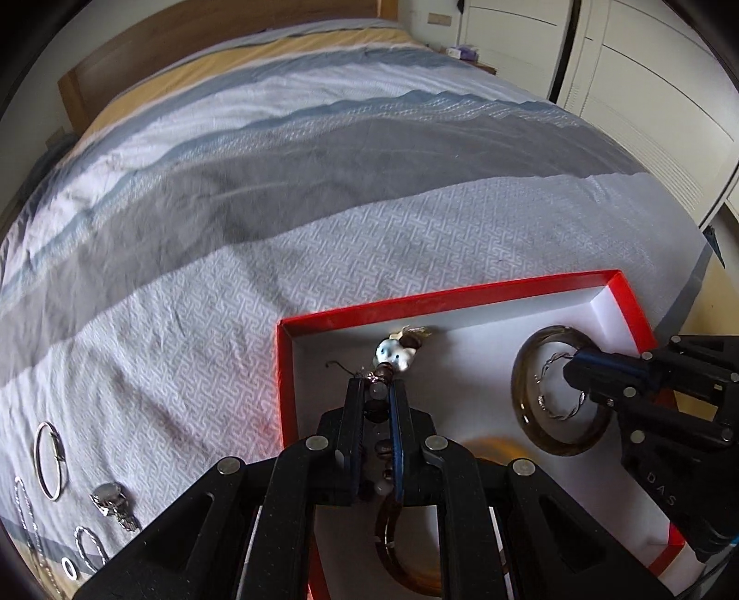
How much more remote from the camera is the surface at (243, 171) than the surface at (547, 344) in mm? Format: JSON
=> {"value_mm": 74}
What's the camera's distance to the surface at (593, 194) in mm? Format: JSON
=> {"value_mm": 225}
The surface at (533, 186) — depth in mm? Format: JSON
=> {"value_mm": 213}
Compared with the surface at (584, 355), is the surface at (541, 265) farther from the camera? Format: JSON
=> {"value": true}
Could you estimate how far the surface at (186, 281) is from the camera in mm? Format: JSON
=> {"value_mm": 156}
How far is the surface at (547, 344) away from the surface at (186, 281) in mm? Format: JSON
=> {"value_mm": 227}
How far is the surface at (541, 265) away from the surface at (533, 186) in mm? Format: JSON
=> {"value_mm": 100}
